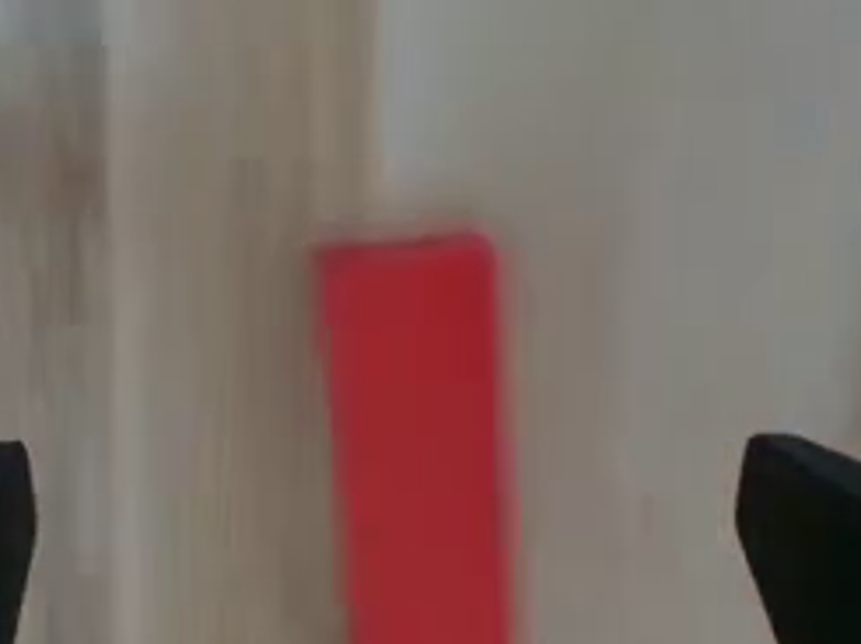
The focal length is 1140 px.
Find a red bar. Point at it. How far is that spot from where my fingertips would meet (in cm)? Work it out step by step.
Where the fingertips would meet: pixel (385, 494), depth ≈ 11.0 cm
Red bar: pixel (414, 488), depth ≈ 18.9 cm
Forward = object depth − fingertip depth = 18.9 − 11.0 = 7.9 cm
Right of the fingertips ≈ 1.2 cm
Down from the fingertips ≈ 1.3 cm
Distance = √(forward² + right² + down²) = √(7.9² + 1.2² + 1.3²) = 8.1 cm
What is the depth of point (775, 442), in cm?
10.2
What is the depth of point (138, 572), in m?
0.206
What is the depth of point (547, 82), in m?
0.187
